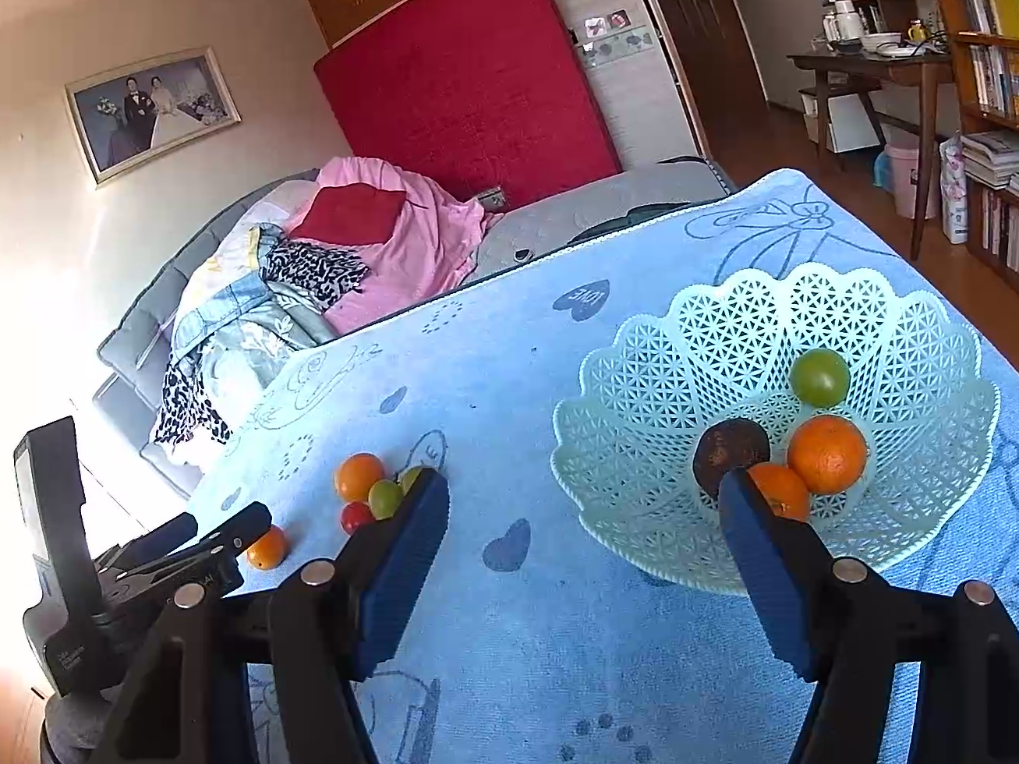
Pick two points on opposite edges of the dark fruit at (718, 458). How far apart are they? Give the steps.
Physical size ≈ 4.1 cm
Endpoints: (694, 477), (761, 427)
Apparent size = √((761 - 694)² + (477 - 427)²) = 84 px
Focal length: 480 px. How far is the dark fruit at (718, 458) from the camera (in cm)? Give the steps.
Depth = focal length · physical size / apparent size = 480 · 4.1 / 84 = 23.4 cm
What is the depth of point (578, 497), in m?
0.202
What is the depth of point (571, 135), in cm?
287.9
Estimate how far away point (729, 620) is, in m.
0.180
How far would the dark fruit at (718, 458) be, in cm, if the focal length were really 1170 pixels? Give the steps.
Depth = focal length · physical size / apparent size = 1170 · 4.1 / 84 = 57.1 cm
